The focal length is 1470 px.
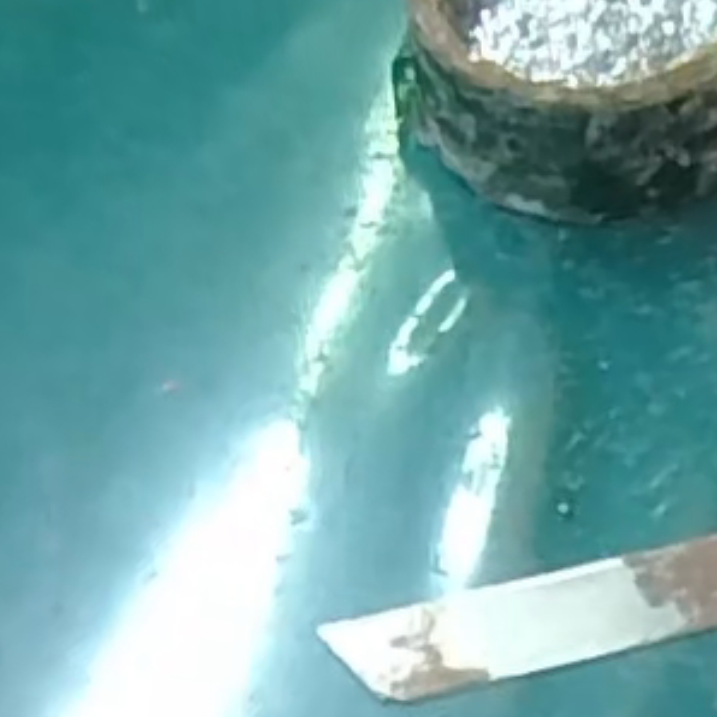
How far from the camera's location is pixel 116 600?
0.295m

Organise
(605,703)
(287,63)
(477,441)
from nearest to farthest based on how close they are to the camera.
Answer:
(605,703) → (477,441) → (287,63)

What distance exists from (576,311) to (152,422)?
94 millimetres

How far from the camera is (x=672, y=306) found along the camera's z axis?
0.319 metres

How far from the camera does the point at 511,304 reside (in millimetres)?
324

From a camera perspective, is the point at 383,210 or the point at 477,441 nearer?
the point at 477,441

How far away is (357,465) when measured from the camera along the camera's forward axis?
0.306 m

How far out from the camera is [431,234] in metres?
0.334

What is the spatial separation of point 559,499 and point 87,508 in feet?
0.313

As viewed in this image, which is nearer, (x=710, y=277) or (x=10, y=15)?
(x=710, y=277)

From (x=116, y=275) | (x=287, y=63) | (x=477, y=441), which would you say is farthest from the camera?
(x=287, y=63)

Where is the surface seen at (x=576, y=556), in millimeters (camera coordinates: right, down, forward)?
(42, 38, 289)

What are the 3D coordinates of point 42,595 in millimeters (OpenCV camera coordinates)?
(-62, 46, 296)

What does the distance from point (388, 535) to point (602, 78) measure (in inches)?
4.41

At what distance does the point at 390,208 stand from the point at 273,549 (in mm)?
87

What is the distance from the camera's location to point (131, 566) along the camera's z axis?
0.298 m

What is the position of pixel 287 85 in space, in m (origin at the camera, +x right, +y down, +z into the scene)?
(-0.018, -0.069, 0.368)

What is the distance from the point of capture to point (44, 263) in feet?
1.119

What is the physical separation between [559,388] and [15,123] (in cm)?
15.6

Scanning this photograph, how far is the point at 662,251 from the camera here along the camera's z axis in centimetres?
32.7

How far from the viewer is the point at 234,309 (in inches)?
13.01

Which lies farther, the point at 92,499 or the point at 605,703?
the point at 92,499

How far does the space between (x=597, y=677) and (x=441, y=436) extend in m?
0.059
